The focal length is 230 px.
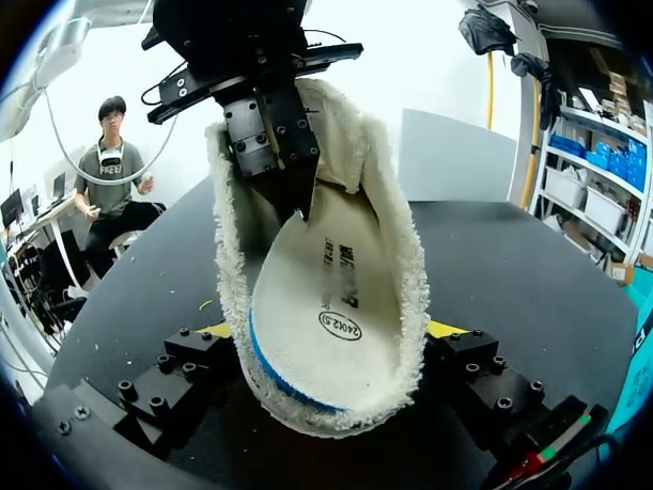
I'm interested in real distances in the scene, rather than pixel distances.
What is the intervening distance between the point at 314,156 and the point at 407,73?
163.1 centimetres

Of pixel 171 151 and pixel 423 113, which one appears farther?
pixel 171 151

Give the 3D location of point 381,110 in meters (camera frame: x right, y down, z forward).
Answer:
(0.358, -0.900, 1.285)

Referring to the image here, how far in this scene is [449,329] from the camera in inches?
3.34

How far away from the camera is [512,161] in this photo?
0.317 m

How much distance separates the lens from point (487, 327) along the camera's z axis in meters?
0.116

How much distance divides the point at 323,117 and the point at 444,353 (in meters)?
0.130

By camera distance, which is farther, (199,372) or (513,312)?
(513,312)

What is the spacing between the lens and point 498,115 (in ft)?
4.075

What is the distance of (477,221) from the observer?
0.267m

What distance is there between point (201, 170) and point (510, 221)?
165.4 cm

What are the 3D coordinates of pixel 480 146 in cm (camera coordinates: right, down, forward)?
(26.2, -16.8, 29.3)

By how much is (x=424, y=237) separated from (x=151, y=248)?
30.7 centimetres

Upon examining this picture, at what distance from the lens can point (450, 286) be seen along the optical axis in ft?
0.511

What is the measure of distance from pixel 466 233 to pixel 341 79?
1.406 meters

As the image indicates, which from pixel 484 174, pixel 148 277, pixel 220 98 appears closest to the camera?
pixel 220 98

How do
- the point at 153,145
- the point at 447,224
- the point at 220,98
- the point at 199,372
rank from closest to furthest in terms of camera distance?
1. the point at 199,372
2. the point at 220,98
3. the point at 447,224
4. the point at 153,145

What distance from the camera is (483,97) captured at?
1188 millimetres

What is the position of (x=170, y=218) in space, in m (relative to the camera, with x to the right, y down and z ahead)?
(-0.231, -0.038, 0.275)

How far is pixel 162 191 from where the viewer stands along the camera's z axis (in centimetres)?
136.4

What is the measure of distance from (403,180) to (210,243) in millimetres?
269

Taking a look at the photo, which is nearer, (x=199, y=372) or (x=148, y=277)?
(x=199, y=372)

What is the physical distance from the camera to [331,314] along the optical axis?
8.9 centimetres
